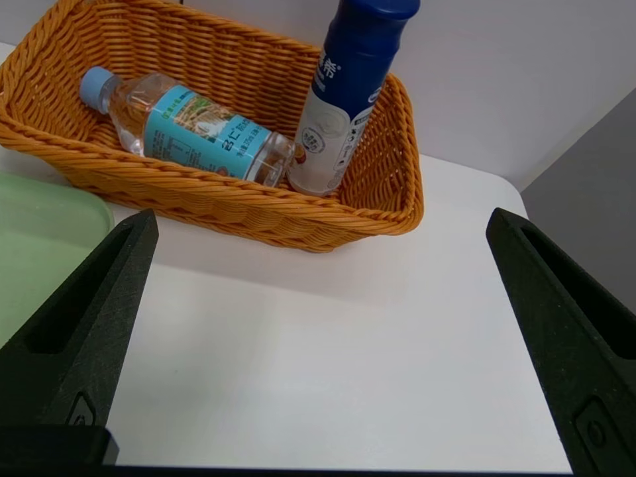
The distance from the camera to point <625, 148> is 63.4 centimetres.
Comparing point <143, 381> with point <379, 177>, the nearer to the camera is point <143, 381>.
Measured from the camera, the closer of point <191, 460> and point <442, 79> is point <191, 460>.
